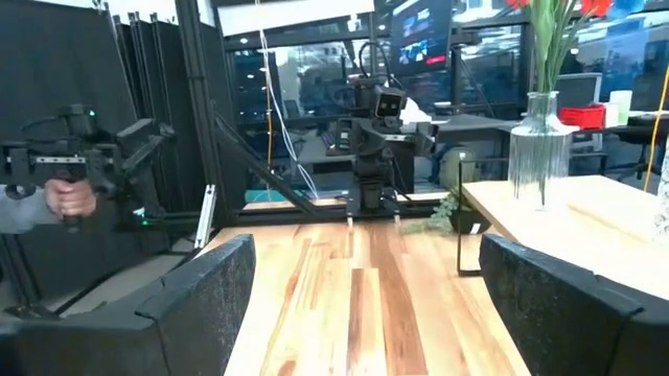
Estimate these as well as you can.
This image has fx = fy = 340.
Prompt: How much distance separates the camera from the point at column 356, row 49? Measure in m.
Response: 3.55

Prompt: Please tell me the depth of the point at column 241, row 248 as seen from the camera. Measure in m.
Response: 0.09

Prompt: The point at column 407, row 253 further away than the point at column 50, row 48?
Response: nope

